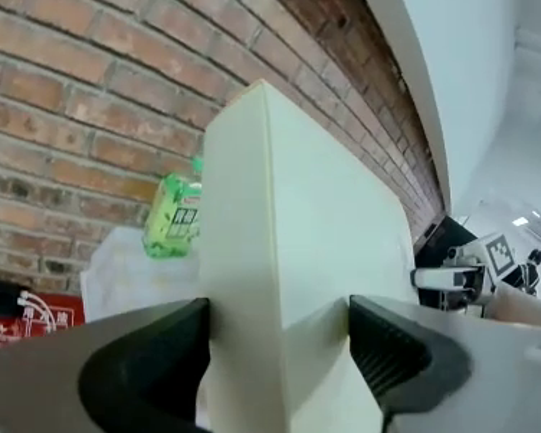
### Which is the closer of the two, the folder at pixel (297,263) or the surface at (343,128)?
the folder at pixel (297,263)

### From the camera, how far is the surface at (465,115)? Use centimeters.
77.0 centimeters

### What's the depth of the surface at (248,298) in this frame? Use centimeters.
8.5 centimeters

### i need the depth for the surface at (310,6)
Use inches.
12.7 inches

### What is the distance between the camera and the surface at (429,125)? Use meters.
0.707 meters

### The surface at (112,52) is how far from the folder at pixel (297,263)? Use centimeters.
39.2 centimeters

